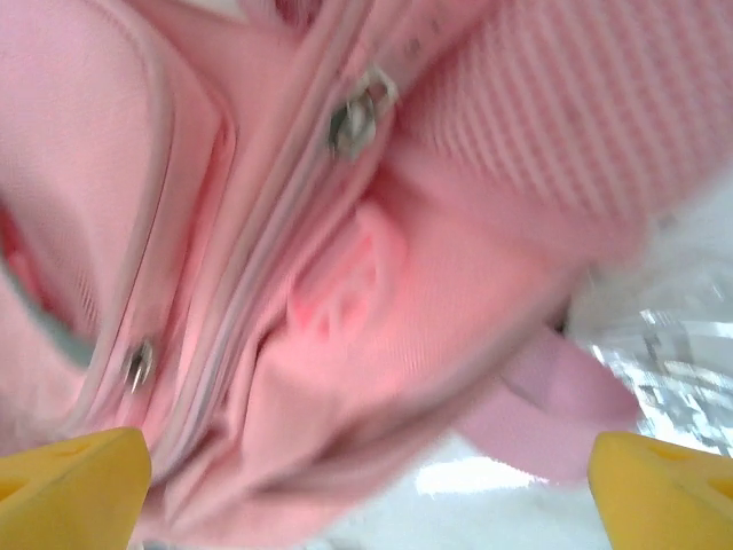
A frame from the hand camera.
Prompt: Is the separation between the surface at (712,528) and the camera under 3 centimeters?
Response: No.

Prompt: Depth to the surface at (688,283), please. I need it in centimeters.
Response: 15.0 centimeters from the camera.

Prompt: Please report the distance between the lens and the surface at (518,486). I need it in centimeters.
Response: It's about 19.8 centimeters away.

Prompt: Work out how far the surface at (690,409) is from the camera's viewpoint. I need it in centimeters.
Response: About 15.8 centimeters.

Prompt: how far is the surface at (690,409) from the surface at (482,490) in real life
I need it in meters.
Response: About 0.095 meters apart.

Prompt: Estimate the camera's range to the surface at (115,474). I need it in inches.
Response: Its depth is about 3.3 inches.

